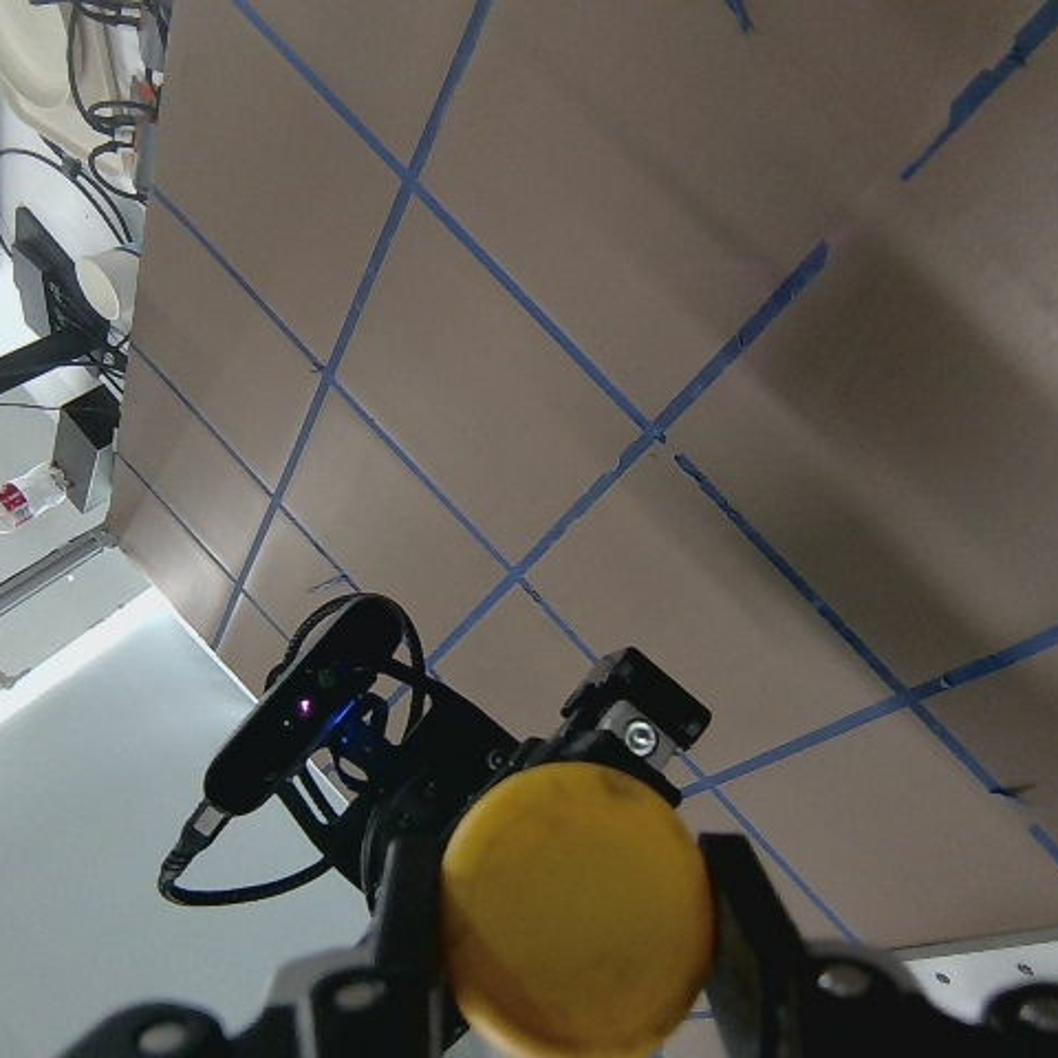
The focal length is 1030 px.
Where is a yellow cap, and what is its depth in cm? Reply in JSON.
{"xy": [574, 887], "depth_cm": 13.0}
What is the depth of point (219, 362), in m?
1.006
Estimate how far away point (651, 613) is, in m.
0.794
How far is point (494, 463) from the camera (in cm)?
81.4
